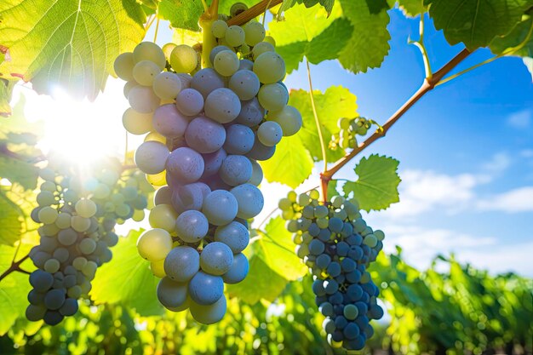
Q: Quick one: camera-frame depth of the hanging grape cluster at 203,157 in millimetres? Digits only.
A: 261
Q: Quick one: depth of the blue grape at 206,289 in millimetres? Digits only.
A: 230
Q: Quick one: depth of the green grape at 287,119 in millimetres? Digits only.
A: 282
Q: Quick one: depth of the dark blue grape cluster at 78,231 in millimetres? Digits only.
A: 441
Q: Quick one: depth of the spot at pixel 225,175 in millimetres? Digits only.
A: 258
